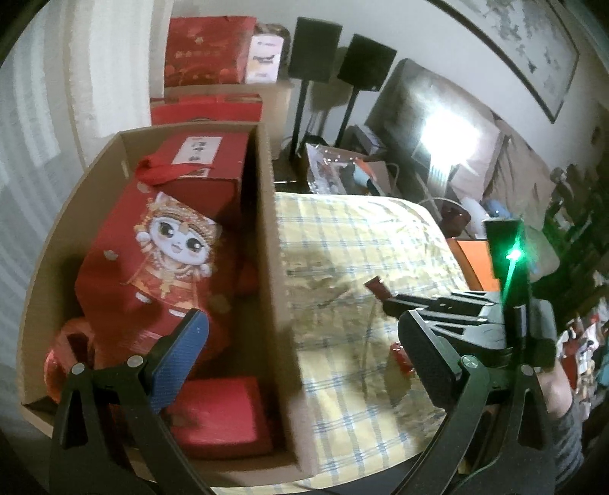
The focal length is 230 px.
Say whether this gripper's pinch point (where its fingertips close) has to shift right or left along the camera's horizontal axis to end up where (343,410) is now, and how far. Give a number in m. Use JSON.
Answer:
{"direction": "right", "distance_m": 0.043}

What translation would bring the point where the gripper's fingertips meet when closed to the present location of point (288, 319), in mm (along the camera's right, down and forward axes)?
(-8, 10, 10)

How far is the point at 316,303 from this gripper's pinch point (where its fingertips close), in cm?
15.1

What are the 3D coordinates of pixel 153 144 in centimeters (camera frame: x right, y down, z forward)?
(-22.2, -15.1, 27.5)

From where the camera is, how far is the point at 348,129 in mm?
1065

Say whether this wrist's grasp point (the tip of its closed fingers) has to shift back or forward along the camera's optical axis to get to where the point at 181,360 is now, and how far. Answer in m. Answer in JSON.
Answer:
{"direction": "back", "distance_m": 0.051}

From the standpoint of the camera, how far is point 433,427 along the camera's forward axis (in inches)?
7.46

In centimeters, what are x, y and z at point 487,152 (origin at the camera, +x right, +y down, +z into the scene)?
(95.2, -48.3, 86.2)

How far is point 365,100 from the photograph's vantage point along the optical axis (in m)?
0.958

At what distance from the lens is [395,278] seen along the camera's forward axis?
0.326 m

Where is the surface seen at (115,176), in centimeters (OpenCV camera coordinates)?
(-26.9, -10.0, 24.8)

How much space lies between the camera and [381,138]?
3.111ft

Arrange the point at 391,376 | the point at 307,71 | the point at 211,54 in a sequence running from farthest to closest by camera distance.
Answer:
the point at 307,71 → the point at 211,54 → the point at 391,376

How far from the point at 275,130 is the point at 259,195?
21.42 inches

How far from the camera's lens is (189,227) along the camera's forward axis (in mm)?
229

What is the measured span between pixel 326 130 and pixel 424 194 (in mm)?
641

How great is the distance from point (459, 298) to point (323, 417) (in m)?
0.183

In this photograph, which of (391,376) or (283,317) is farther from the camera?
(391,376)

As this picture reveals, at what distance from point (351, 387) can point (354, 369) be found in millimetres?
22

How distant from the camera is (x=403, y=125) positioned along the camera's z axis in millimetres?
863

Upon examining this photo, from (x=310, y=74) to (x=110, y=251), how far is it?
747 mm

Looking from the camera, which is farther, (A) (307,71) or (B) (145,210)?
(A) (307,71)

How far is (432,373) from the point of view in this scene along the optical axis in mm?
71

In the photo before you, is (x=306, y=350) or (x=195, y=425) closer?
(x=195, y=425)

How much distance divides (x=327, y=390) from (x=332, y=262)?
16.8 cm

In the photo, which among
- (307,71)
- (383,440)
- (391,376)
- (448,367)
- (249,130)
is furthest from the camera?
(307,71)

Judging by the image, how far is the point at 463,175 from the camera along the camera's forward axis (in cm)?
87.4
